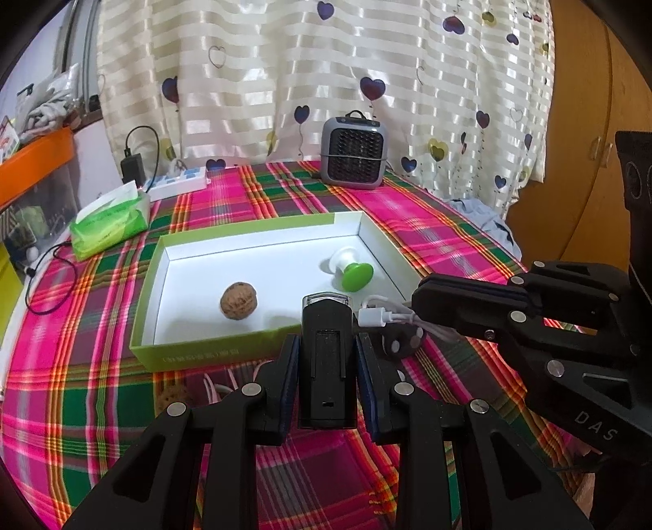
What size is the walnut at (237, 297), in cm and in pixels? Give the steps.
True size ~ 2.8 cm
Edges: (231, 285), (246, 316)
Size in the image = sqrt((246 - 231)**2 + (316 - 285)**2) = 34 px
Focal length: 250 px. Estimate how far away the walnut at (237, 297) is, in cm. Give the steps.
Distance from the camera = focal length * true size / size in the image = 250 * 2.8 / 34 = 20.6 cm
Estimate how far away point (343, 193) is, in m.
0.42
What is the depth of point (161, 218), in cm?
32.4
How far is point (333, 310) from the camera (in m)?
0.12
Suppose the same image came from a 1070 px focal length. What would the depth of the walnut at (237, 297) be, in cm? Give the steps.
Distance from the camera = focal length * true size / size in the image = 1070 * 2.8 / 34 = 88.1 cm
